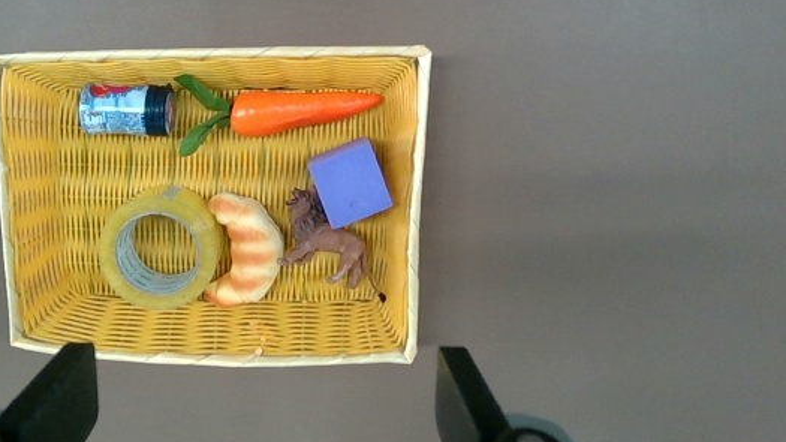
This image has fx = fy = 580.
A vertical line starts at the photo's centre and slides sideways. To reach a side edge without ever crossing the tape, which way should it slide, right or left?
right

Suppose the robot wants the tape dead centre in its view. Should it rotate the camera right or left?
left

